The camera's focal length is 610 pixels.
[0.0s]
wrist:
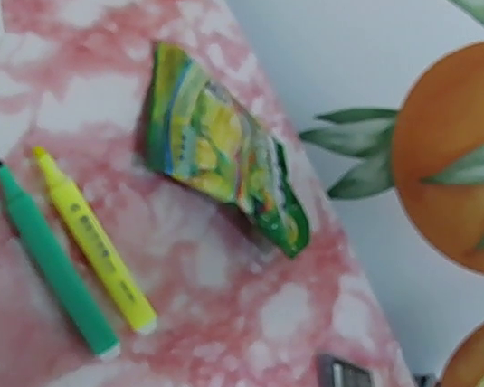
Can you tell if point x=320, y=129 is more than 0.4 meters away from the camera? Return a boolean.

True

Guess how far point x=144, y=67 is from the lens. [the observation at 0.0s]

0.457 meters.

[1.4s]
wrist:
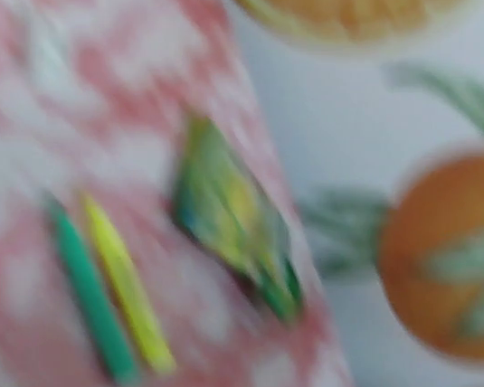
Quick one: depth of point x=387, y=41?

0.688 meters.

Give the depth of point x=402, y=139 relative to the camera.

0.697 meters.

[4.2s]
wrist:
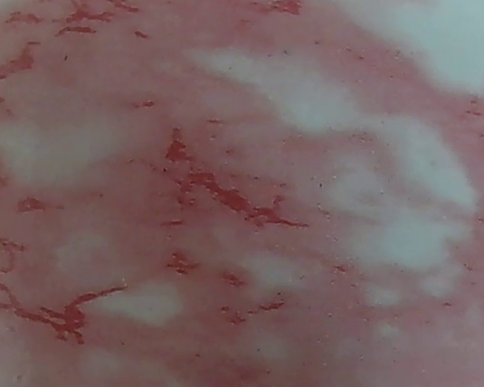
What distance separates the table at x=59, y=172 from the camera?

0.083 meters.

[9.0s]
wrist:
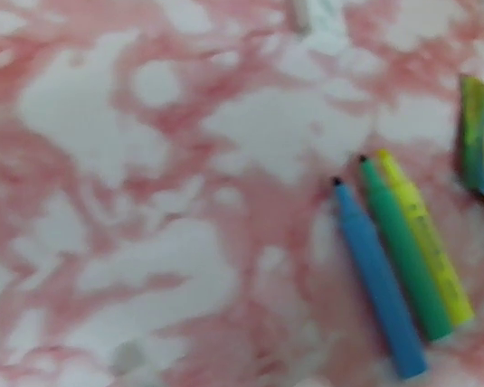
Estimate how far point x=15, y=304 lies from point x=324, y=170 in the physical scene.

0.192 meters.

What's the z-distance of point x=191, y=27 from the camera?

0.327 meters.

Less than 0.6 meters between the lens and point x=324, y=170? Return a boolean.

True

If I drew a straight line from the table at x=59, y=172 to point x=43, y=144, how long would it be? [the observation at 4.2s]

0.005 meters.

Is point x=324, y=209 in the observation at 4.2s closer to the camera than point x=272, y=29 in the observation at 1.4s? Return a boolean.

True

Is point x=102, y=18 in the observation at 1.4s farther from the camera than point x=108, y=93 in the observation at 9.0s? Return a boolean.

True

